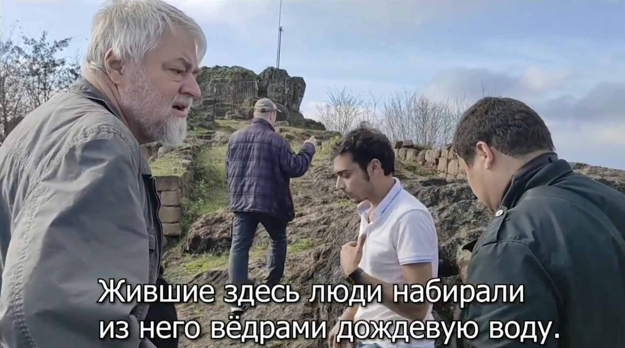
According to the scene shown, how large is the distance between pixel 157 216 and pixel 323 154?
1255 cm

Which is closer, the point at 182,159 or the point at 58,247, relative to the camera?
the point at 58,247

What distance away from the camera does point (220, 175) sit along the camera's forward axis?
12.7 m

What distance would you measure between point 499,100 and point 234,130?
18285 millimetres

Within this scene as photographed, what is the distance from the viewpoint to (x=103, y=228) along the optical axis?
46.9 inches

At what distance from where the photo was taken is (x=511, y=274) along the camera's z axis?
1.49 m

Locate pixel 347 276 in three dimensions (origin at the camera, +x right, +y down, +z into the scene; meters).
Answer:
(0.16, 0.46, 2.59)

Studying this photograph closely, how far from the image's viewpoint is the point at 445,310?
3504mm

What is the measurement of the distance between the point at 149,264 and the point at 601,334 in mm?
1161

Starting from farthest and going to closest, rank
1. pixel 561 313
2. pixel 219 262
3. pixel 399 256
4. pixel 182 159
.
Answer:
pixel 182 159
pixel 219 262
pixel 399 256
pixel 561 313

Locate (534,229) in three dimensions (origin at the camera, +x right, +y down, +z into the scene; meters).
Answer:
(0.58, 0.15, 1.52)

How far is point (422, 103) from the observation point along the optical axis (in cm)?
1923

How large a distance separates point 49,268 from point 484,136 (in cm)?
130

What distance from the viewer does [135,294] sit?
49.8 inches

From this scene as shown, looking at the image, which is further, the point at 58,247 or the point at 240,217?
the point at 240,217

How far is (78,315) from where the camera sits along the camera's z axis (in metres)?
1.12

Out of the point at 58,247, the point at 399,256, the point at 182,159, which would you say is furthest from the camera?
the point at 182,159

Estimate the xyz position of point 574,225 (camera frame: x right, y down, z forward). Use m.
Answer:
(0.68, 0.14, 1.51)

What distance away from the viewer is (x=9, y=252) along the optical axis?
1.20m

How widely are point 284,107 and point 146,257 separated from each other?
25746mm

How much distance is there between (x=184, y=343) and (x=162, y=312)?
3.41 metres

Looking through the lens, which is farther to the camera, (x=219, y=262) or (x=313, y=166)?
(x=313, y=166)

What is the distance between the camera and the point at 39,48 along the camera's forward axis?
1592 centimetres
